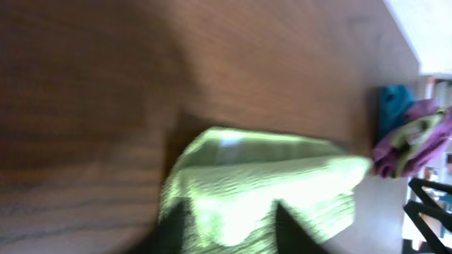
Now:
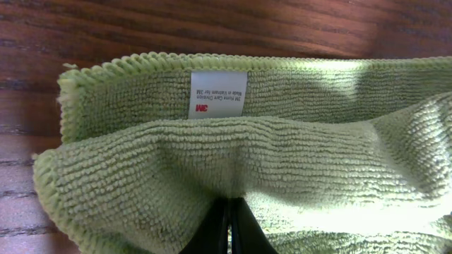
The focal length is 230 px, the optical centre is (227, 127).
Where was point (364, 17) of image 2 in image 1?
[280, 109]
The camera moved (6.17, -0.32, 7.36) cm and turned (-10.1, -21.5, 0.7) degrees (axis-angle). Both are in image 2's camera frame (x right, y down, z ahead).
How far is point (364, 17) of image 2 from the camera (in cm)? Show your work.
Match in image 1: (280, 109)
Lens distortion: small
Without the rotation = (280, 109) rotated by (10.1, 21.5, -0.7) degrees = (389, 58)
Parallax in y = 58 − 17 = 41 px
Pixels from centre = 58 − 127 = -69 px
Depth = (focal length × move down − pixels from centre × move ahead) / parallax = (230 × (-0.32) − (-69) × 7.36) / 41 = (-73.6 − (-507.84)) / 41 = 434.24 / 41 = 10.6 cm
